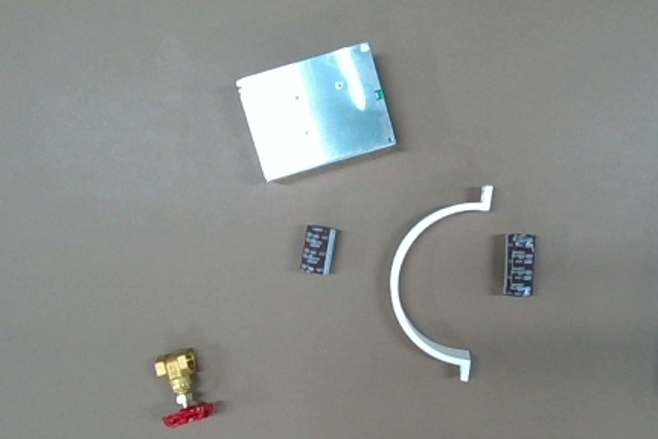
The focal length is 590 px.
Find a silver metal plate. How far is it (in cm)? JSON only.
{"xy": [316, 112], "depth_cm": 56.0}
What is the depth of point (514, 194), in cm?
60.7
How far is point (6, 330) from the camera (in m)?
0.623
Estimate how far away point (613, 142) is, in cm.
60.1
